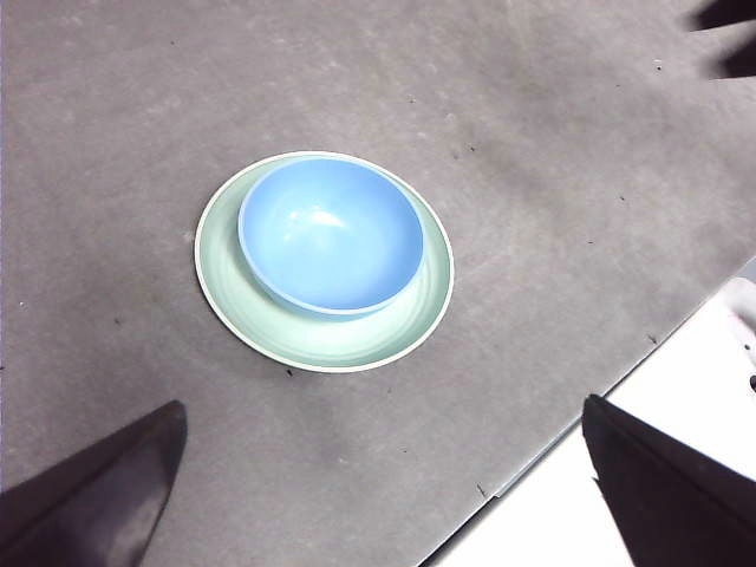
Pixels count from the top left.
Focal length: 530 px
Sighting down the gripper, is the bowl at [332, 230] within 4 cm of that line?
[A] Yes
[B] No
[B] No
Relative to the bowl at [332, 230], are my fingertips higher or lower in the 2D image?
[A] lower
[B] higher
[A] lower
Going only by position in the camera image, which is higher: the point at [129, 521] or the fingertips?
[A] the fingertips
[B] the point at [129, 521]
[A] the fingertips
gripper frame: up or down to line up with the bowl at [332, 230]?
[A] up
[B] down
[B] down
